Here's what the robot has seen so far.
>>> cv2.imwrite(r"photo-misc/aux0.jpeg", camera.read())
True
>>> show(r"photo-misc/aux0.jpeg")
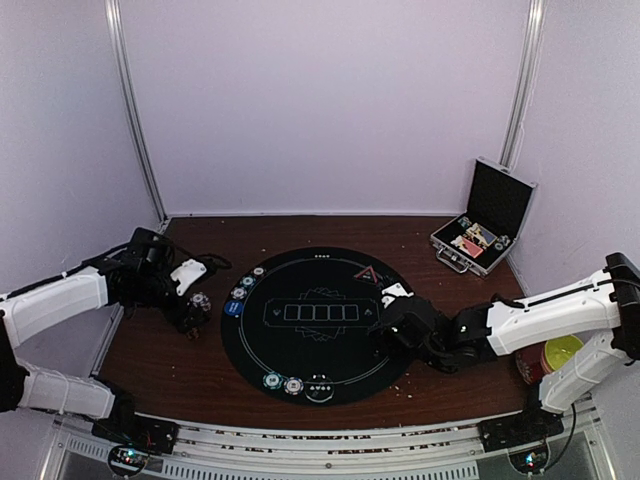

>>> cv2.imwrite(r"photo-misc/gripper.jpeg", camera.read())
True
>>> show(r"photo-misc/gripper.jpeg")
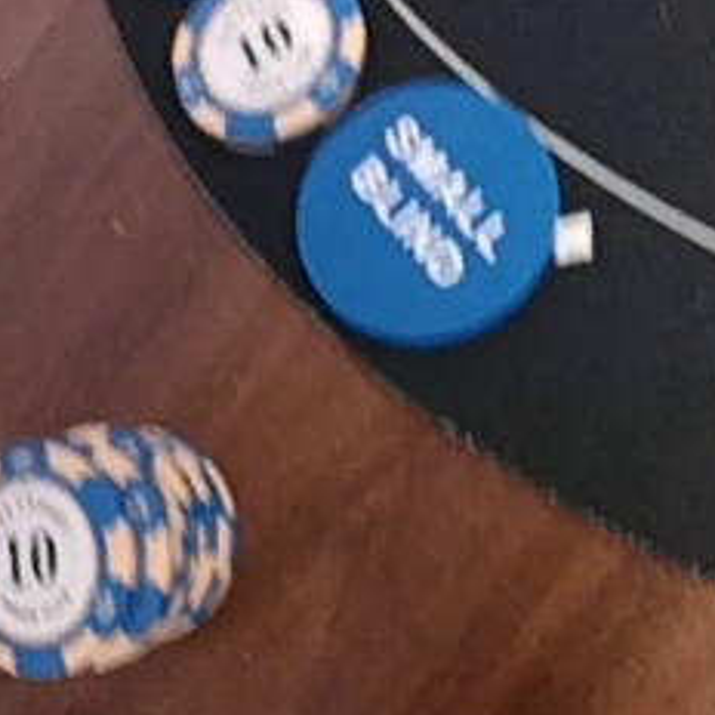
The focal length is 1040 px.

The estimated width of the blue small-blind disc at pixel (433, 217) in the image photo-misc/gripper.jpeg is 48mm.
